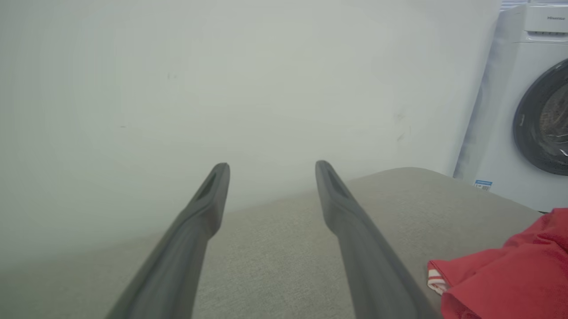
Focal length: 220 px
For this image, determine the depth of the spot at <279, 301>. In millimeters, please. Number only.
244
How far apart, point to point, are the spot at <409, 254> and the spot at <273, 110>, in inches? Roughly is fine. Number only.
16
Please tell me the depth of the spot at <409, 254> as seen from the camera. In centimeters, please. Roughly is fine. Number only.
30
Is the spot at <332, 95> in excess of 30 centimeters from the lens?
Yep
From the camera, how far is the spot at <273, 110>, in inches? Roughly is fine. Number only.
22
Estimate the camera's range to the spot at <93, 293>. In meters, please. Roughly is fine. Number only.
0.26
